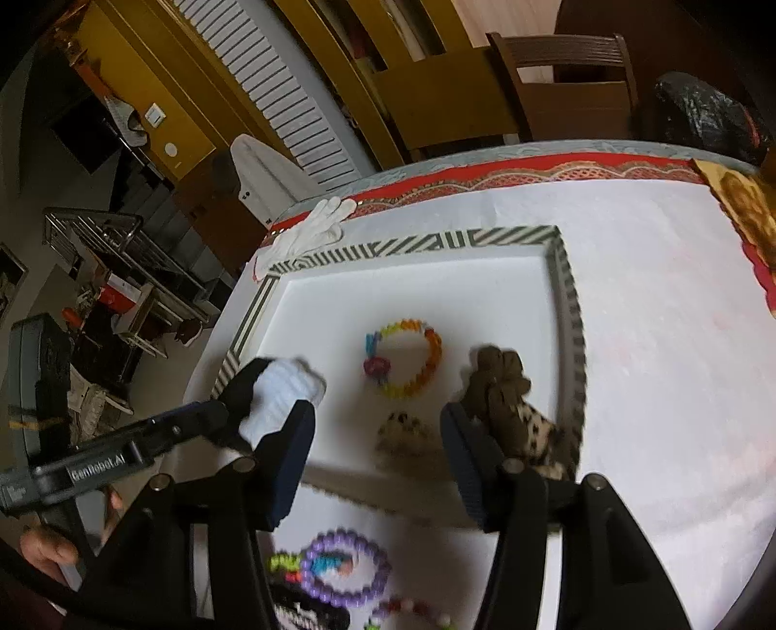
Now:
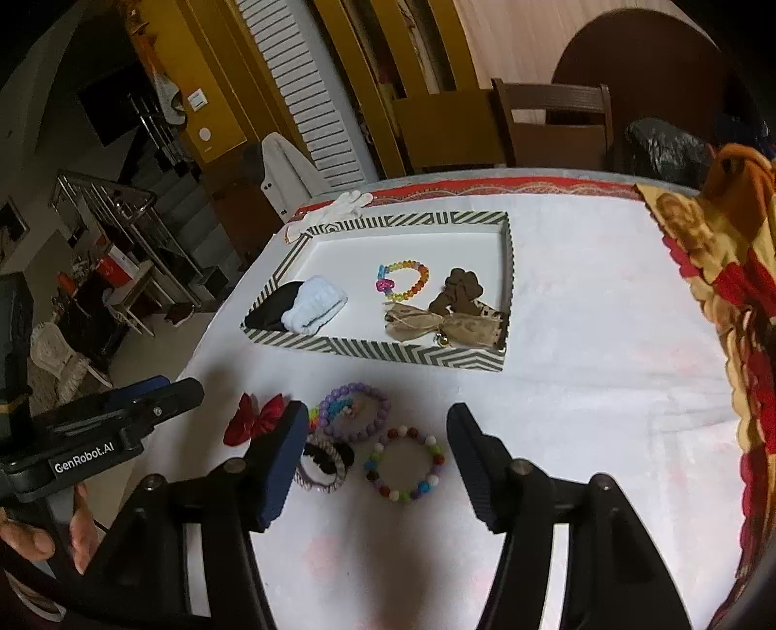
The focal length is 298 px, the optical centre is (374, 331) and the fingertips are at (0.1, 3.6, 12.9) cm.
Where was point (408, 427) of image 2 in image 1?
[414, 601]
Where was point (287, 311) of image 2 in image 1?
[244, 419]
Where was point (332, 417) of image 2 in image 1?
[320, 571]
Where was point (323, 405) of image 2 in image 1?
[308, 555]
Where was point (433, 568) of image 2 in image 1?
out of view
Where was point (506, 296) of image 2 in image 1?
[565, 392]
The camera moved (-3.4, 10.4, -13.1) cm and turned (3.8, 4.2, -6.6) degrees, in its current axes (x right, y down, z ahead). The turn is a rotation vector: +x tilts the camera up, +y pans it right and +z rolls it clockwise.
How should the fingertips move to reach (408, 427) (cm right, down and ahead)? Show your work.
Same point in image 1: (414, 601)
Lens distortion: too large to triangulate
Depth ≈ 25.8 cm
Right of the camera ≈ 3.0 cm
Down from the camera ≈ 8.6 cm
From the fingertips = (right, down, depth) - fingertips = (3.0, 8.6, 25.8) - (0.1, 3.6, 12.9) = (2.9, 5.0, 12.9) cm
Between the fingers? no
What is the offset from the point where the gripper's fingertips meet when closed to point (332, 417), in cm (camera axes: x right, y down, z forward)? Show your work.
Same point in image 1: (320, 571)
Lens distortion: too large to triangulate
Depth ≈ 28.3 cm
Right of the camera ≈ -4.2 cm
Down from the camera ≈ 8.5 cm
From the fingertips = (right, down, depth) - fingertips = (-4.2, 8.5, 28.3) - (0.1, 3.6, 12.9) = (-4.3, 4.9, 15.4) cm
Between the fingers? no
